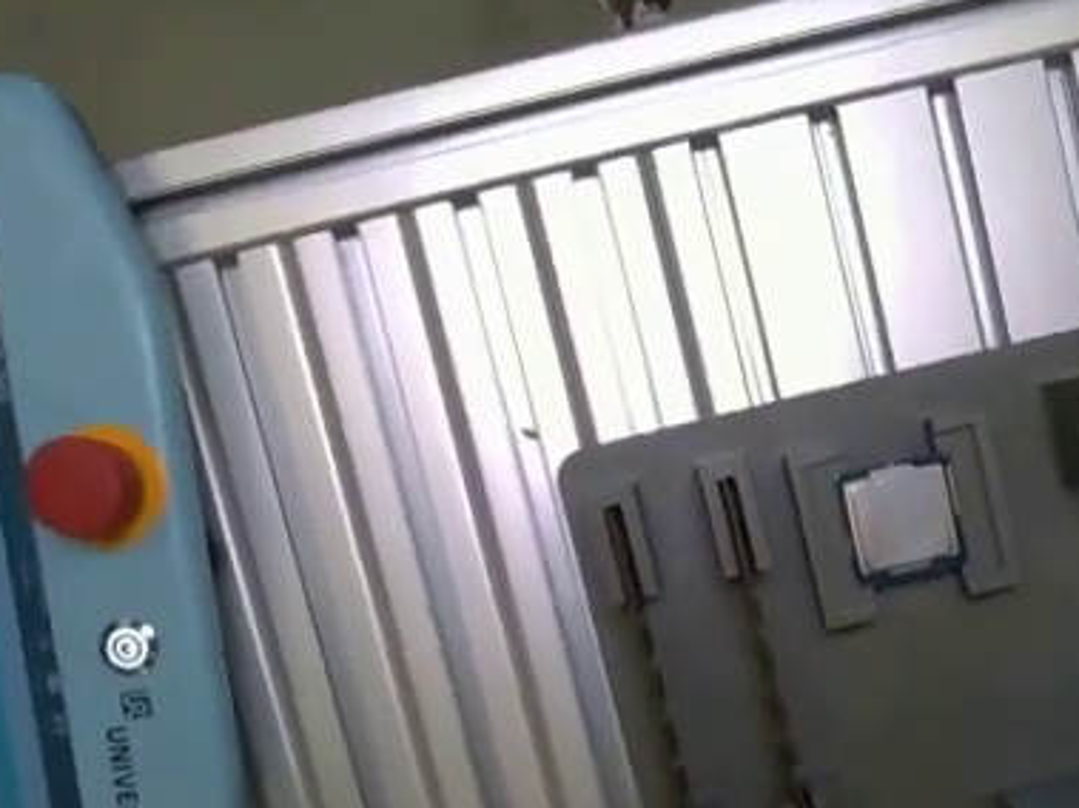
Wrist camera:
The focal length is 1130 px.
Question: If the square silver processor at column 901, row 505 were pushed sideways toward the image's middle, would it go left or right?
Answer: left

Question: If this photo were cropped to just its left half, would most of the square silver processor survive the crop?
Answer: no

